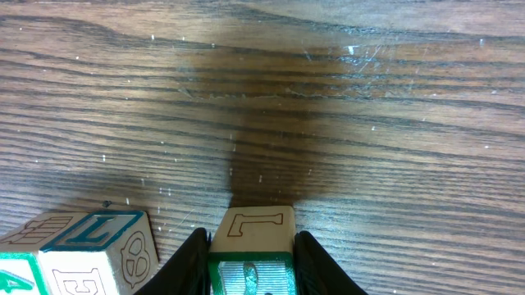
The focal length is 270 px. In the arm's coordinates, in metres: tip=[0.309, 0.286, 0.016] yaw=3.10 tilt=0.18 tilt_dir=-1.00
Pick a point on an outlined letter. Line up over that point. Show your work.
Outlined letter: at (255, 223)
Spot straight below the gripper: (259, 243)
Offset right in the image ≈ -0.003 m
Offset up in the image ≈ 0.004 m
Image right, in the arm's axes = (cos(yaw), sin(yaw)) = (cos(3.10), sin(3.10)) = (-0.999, 0.042)
Image up, in the arm's axes = (-sin(yaw), cos(yaw)) = (-0.042, -0.999)
Move = offset right × image right + offset up × image up = -0.003 × (-0.999, 0.042) + 0.004 × (-0.042, -0.999) = (0.003, -0.004) m
Goal = tip + move = (0.309, 0.286) + (0.003, -0.004) = (0.312, 0.282) m
Distance to move = √(0.003² + (-0.004)²) = 0.005 m
Already lined up (within 0.02 m)? 0.005 < 0.02, so yes
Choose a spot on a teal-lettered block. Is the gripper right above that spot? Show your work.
Teal-lettered block: at (91, 238)
Spot straight below the gripper: (259, 243)
Offset right in the image ≈ -0.069 m
Offset up in the image ≈ -0.007 m
Image right, in the arm's axes = (cos(yaw), sin(yaw)) = (cos(3.10), sin(3.10)) = (-0.999, 0.042)
Image up, in the arm's axes = (-sin(yaw), cos(yaw)) = (-0.042, -0.999)
Move = offset right × image right + offset up × image up = -0.069 × (-0.999, 0.042) + (-0.007) × (-0.042, -0.999) = (0.069, 0.004) m
Goal = tip + move = (0.309, 0.286) + (0.069, 0.004) = (0.378, 0.290) m
Distance to move = √(0.069² + 0.004²) = 0.069 m
Lined up (within 0.02 m)? 0.069 ≥ 0.02, so no
